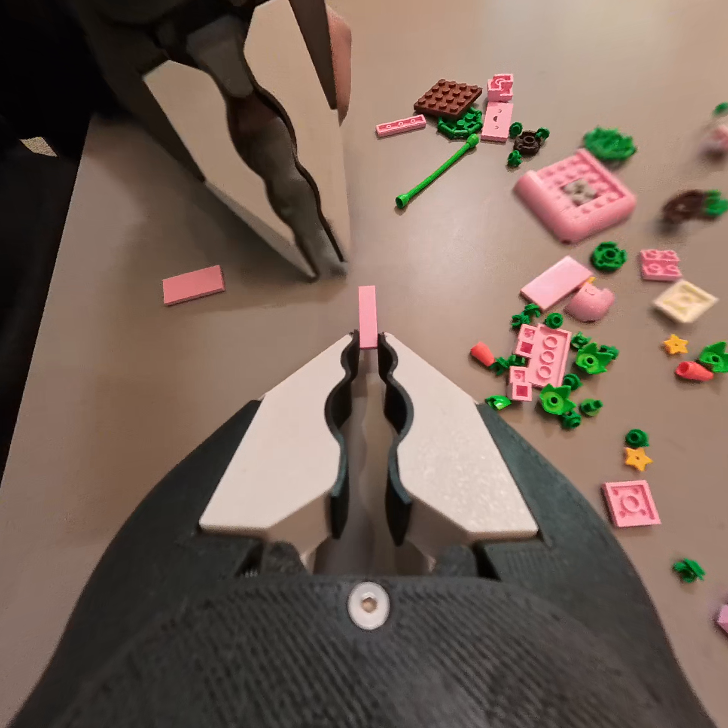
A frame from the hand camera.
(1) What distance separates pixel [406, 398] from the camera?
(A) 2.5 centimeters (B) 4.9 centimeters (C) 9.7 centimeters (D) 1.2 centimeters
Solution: C
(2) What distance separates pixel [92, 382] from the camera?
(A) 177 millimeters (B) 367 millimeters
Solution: A
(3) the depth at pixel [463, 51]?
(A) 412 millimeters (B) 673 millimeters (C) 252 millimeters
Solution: C
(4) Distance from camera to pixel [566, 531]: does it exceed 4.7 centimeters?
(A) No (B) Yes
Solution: B
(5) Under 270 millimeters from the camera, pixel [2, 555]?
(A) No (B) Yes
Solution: B
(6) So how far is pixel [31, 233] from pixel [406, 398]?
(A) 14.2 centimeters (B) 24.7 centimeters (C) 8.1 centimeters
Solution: B
